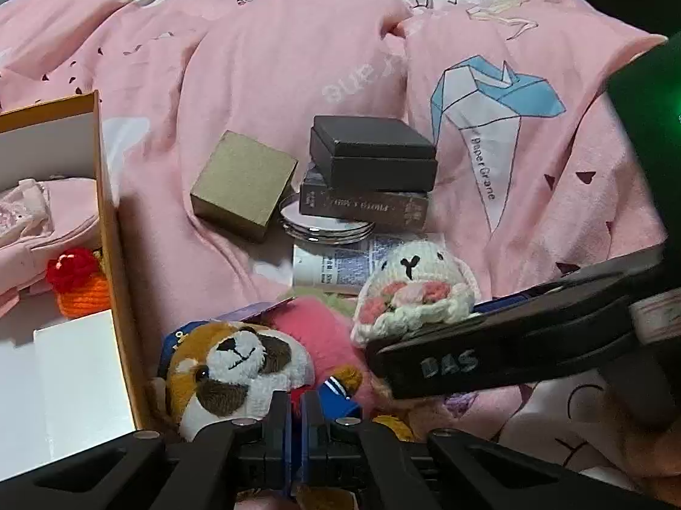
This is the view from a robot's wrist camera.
To bring the dog plush toward the red-orange knit toy, should the gripper drag it leftward in the image?
(a) no
(b) yes
-> (b) yes
Would light from a torch held at the dog plush have to travel left or right across the picture to reach the red-orange knit toy?
(a) right
(b) left
-> (b) left
